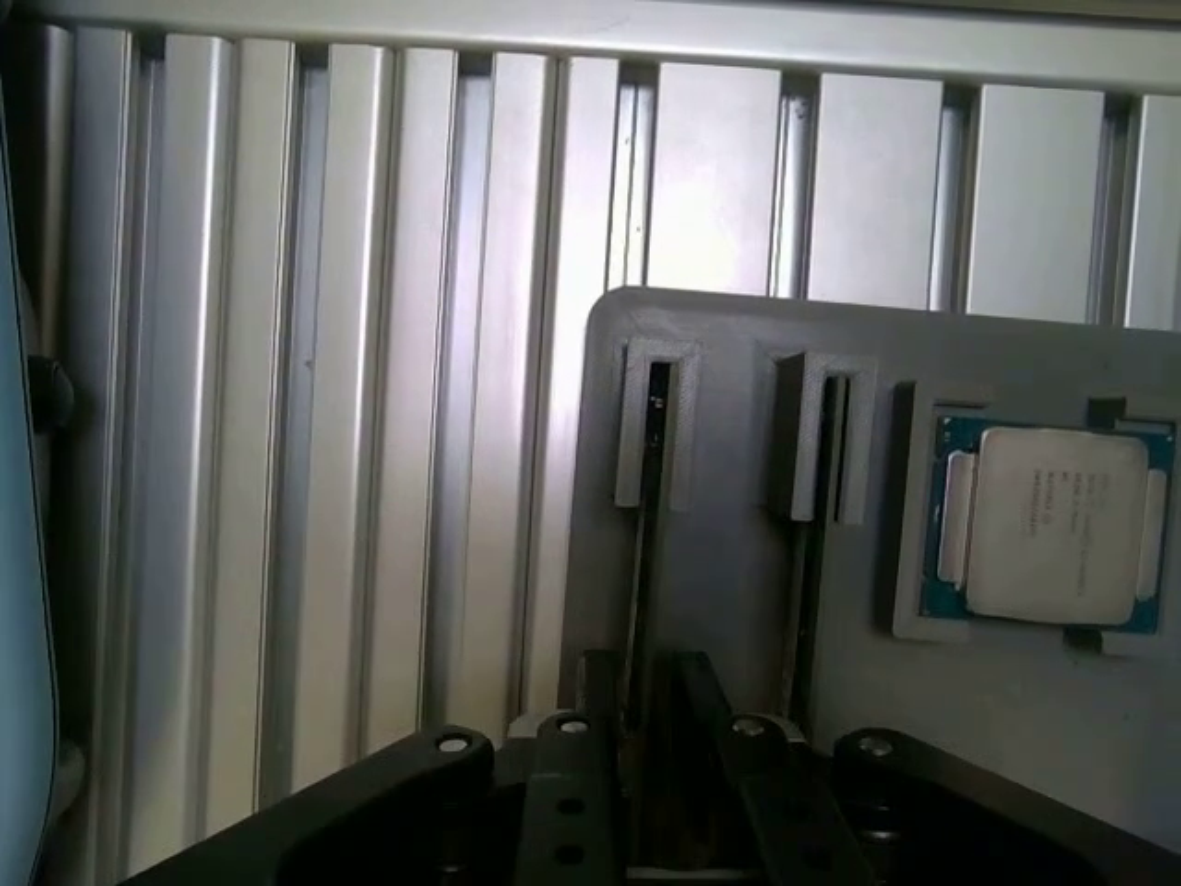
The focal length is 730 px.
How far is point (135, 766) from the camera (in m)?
0.181
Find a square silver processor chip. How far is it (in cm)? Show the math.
Location: (1056, 534)
Edges: (1047, 620), (1065, 431)
Size in the image = sqrt((1065 - 1047)**2 + (620 - 431)**2) = 190 px
True size ~ 4.2 cm
Distance = focal length * true size / size in the image = 730 * 4.2 / 190 = 16.1 cm
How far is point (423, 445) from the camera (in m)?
0.180
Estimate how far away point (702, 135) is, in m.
0.177
